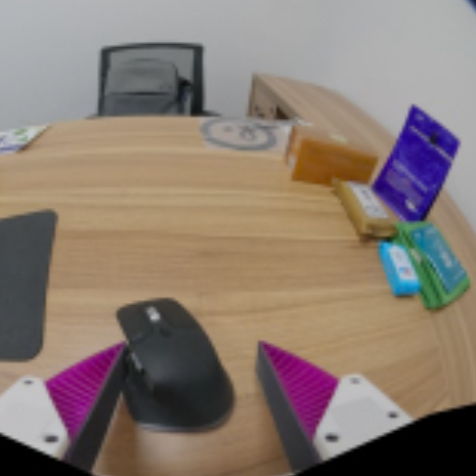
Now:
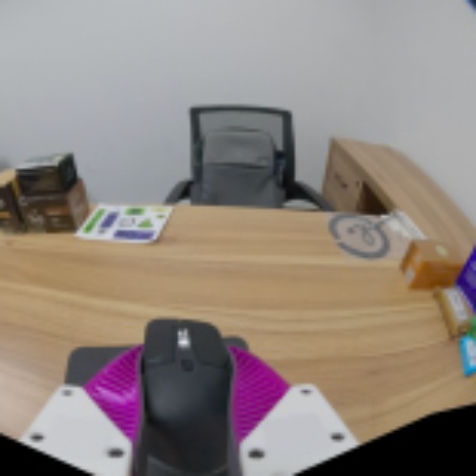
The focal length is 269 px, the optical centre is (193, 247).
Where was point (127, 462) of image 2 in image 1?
on the gripper
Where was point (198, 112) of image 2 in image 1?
[108, 51]
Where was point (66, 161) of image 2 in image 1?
out of view
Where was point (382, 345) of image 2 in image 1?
[231, 226]
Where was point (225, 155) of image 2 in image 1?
[127, 84]
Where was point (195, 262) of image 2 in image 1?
[46, 159]
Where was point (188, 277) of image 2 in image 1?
[35, 170]
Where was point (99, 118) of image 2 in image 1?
[32, 72]
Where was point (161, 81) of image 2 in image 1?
[89, 32]
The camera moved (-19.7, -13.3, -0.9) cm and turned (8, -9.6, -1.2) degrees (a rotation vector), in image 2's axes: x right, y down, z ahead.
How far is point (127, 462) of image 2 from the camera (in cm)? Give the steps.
Same point in image 1: it moves with the camera, so can't triangulate
Depth by eye ≈ 5.8 cm
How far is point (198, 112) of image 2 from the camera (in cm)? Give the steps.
Same point in image 1: (108, 51)
Lens distortion: too large to triangulate
Depth by eye ≈ 100.6 cm
